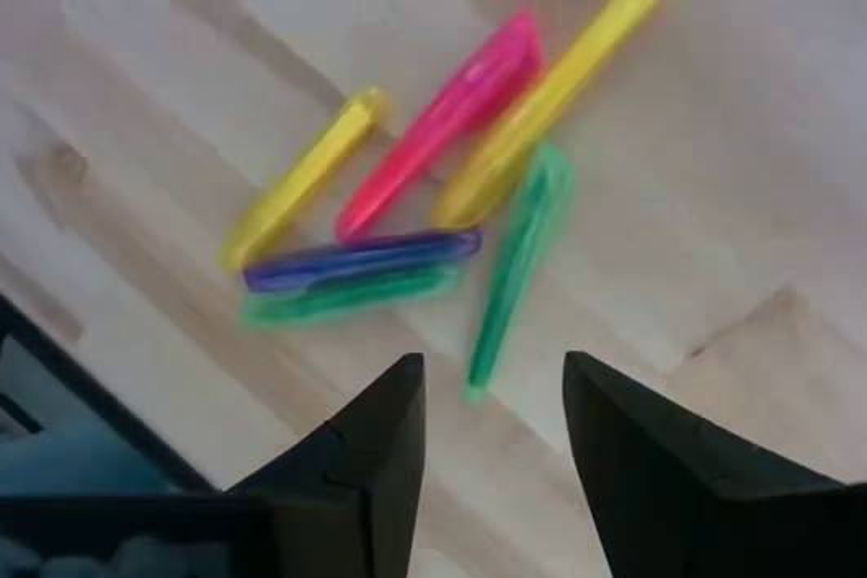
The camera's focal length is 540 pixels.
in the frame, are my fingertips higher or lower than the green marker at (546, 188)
lower
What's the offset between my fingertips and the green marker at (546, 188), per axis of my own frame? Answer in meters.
0.015 right, 0.029 up and 0.057 forward
